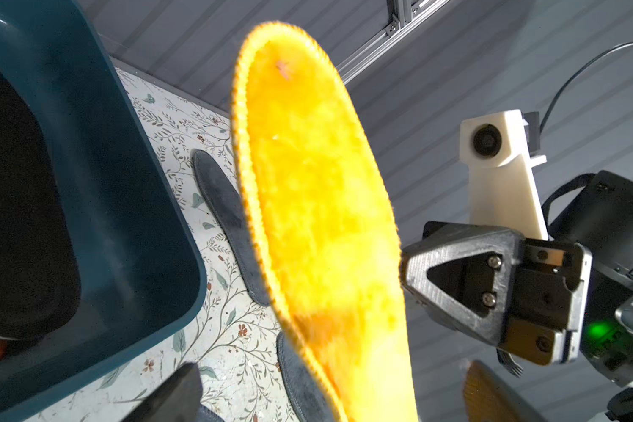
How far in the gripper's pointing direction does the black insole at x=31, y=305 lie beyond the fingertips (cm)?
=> 7.6 cm.
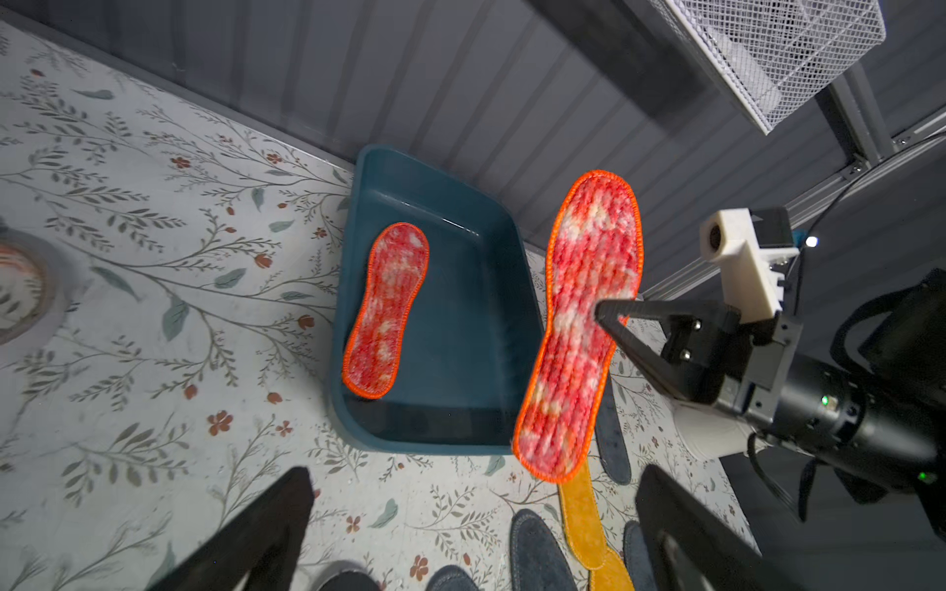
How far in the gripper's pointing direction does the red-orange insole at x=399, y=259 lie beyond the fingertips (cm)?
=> 32.9 cm.
